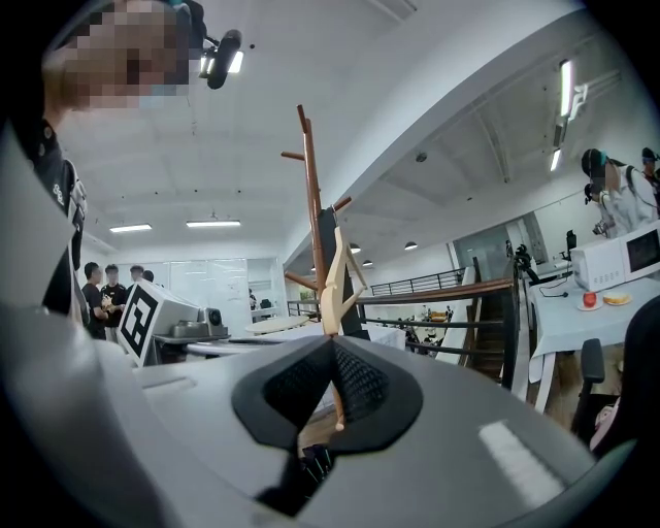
the point at (452, 255) vs the point at (467, 273) farther: point at (452, 255)
depth order the point at (283, 290) vs the point at (401, 312) - farther: point at (401, 312)
the point at (419, 197) z-depth (meters): 4.06
the point at (282, 209) depth from viewpoint (meters): 4.34
the point at (430, 211) distance from lens (meters): 4.87
